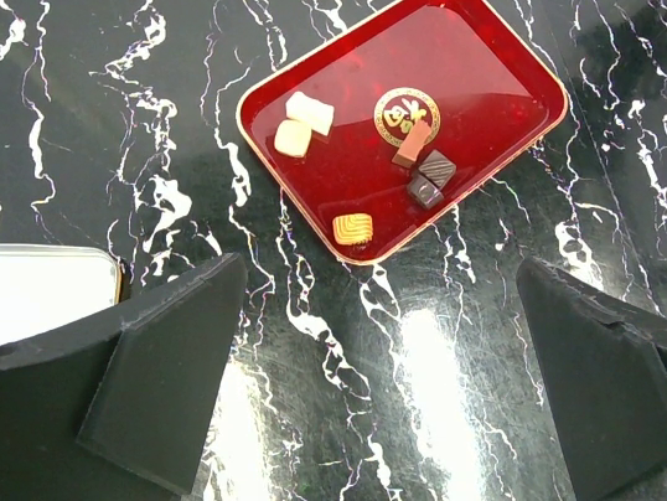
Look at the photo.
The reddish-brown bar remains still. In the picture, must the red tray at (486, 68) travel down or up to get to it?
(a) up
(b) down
b
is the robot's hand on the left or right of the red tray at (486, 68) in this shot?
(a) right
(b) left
b
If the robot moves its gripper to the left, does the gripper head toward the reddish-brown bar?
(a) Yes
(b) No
b
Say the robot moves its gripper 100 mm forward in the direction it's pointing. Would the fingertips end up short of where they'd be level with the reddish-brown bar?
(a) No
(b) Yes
b
